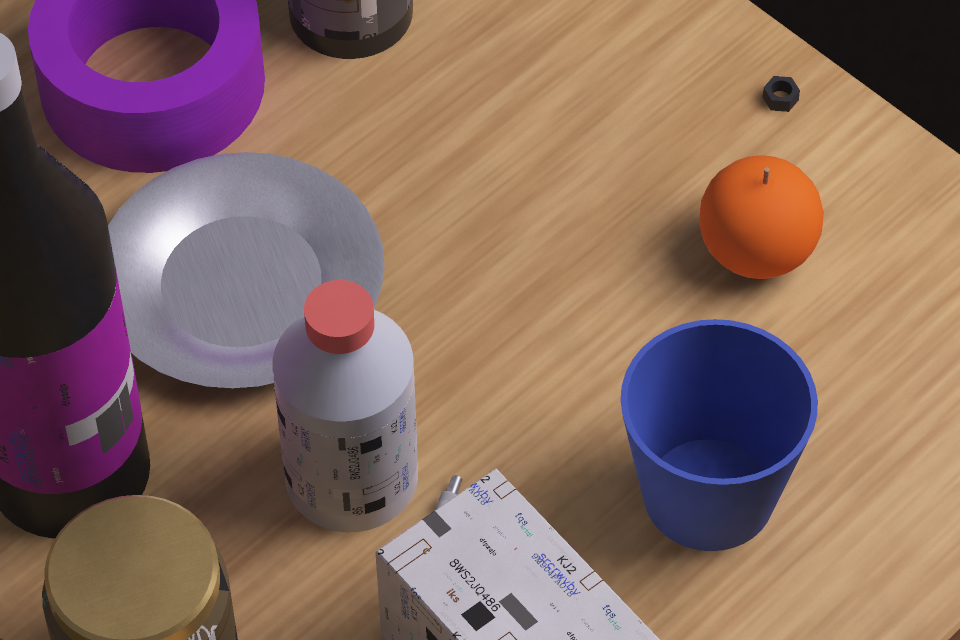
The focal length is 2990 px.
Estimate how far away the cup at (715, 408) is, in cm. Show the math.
Actual span ≈ 10.4 cm
Edges: (657, 527), (755, 327)
Span in pixels = √((755 − 657)² + (527 − 327)²) = 223 px
Distance from the camera = focal length × actual span ÷ span in pixels = 2990 × 10.4 ÷ 223 = 139.4 cm
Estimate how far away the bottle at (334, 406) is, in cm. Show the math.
Actual span ≈ 6.1 cm
Edges: (277, 412), (414, 399)
Span in pixels = √((414 − 277)² + (412 − 399)²) = 138 px
Distance from the camera = focal length × actual span ÷ span in pixels = 2990 × 6.1 ÷ 138 = 132.2 cm
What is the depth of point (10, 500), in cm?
136.5
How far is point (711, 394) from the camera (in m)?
1.38
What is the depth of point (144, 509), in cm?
127.6
